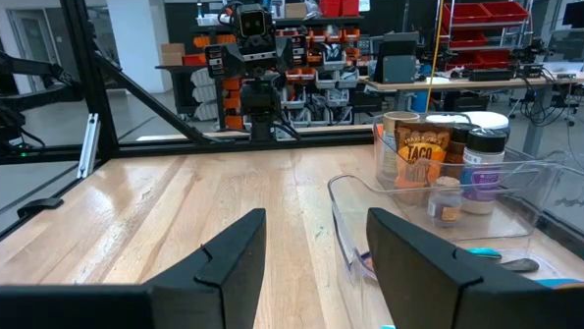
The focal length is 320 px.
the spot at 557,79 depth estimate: 2.15 m
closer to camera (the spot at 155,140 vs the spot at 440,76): The spot at 155,140
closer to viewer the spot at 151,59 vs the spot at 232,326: The spot at 232,326
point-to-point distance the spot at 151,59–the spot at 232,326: 5.24 m
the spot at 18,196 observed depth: 2.42 m
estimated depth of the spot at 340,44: 2.17 m
